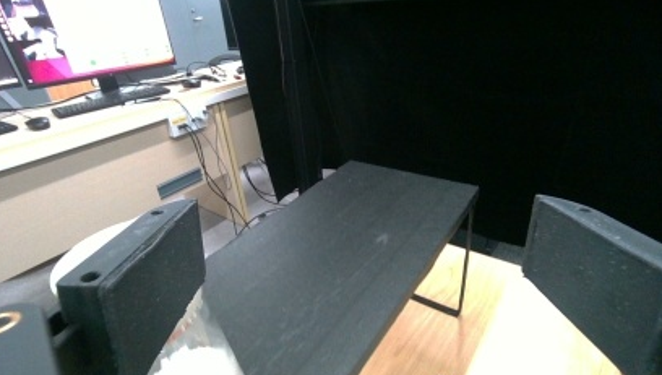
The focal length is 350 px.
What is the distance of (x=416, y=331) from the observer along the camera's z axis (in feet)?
1.764

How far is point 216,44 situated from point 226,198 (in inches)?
61.83

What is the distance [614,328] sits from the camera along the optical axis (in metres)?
0.072

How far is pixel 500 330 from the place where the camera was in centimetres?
52.7

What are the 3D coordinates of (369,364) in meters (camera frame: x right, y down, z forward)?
(0.054, 0.250, 0.496)

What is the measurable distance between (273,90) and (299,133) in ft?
0.690

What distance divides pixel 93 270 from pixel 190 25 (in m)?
2.970

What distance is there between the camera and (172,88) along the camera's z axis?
1.608 m

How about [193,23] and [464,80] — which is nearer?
[464,80]

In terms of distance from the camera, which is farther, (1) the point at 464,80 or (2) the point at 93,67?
(2) the point at 93,67

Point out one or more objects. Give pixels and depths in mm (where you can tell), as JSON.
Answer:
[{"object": "monitor", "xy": [81, 34], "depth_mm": 1438}, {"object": "jar", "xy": [75, 254]}]

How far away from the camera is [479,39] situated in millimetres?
989

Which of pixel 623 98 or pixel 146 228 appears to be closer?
pixel 146 228

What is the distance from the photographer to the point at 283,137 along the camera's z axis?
1.604 m

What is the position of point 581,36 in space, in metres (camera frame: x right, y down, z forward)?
(0.595, -0.359, 0.844)

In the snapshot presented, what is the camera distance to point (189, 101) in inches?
57.13

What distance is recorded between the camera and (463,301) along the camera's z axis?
58.4 cm

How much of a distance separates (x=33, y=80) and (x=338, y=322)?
5.620 ft
